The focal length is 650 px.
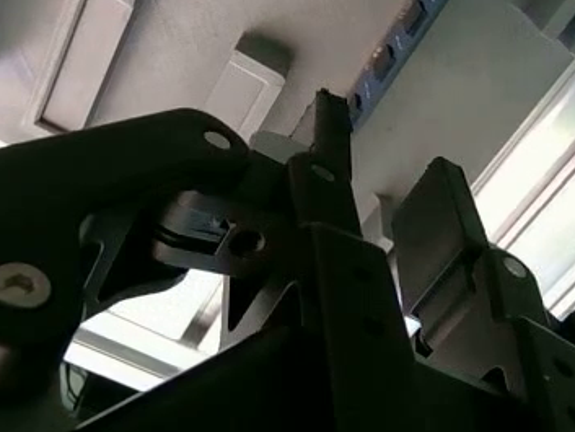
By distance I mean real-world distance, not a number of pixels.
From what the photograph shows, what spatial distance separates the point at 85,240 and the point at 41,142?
0.02 m

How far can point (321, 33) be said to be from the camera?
192mm

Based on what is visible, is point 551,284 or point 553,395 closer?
point 553,395

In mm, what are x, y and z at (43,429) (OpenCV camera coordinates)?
(-26, 23, 71)

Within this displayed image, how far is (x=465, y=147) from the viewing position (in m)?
0.21

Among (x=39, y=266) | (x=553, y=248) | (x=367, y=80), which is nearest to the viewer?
(x=39, y=266)

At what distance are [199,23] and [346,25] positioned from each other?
44 millimetres

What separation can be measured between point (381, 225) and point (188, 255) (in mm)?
109

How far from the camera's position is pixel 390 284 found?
94 millimetres

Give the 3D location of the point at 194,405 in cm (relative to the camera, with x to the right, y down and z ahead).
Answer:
(-1.0, 2.1, 7.2)

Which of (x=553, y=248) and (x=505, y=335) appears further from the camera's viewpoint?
(x=553, y=248)

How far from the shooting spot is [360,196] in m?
0.22

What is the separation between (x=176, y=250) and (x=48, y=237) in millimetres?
35

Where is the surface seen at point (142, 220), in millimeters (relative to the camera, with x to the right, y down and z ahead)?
(-24, 1, 107)

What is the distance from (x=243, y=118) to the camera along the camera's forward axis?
19.8 cm

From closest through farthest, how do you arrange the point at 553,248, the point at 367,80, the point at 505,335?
the point at 505,335 → the point at 367,80 → the point at 553,248

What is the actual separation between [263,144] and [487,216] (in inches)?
4.87

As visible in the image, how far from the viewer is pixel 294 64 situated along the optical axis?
0.648 feet

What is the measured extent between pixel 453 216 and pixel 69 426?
0.09 m

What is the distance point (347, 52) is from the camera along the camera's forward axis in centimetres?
19.4

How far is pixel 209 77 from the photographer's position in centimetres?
20.2

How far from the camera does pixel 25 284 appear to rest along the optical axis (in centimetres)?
7.4

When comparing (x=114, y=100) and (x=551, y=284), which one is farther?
(x=551, y=284)
